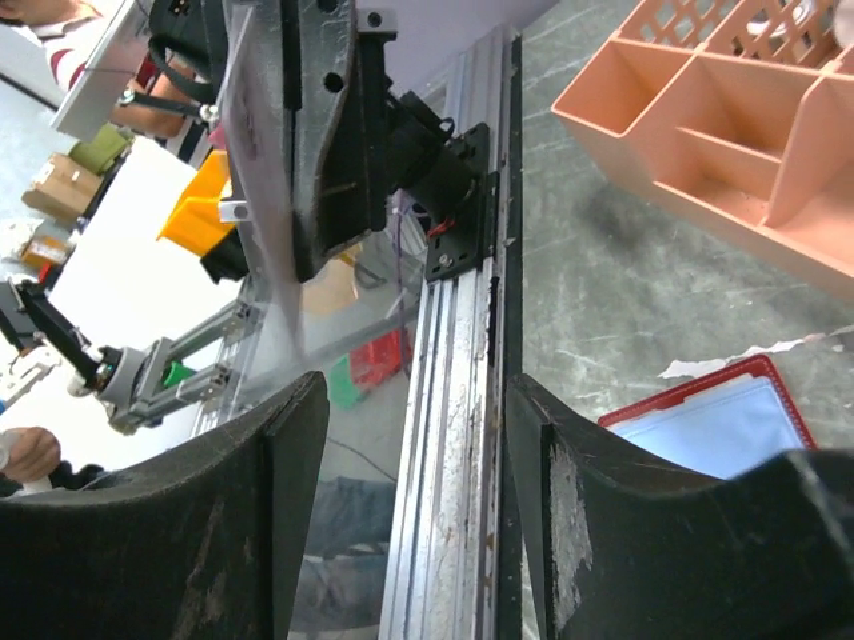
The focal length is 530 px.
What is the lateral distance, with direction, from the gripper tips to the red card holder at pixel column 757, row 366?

right by 17.5 cm

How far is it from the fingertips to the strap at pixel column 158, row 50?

~26.0 cm

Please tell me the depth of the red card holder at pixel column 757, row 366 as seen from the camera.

~28.0 cm

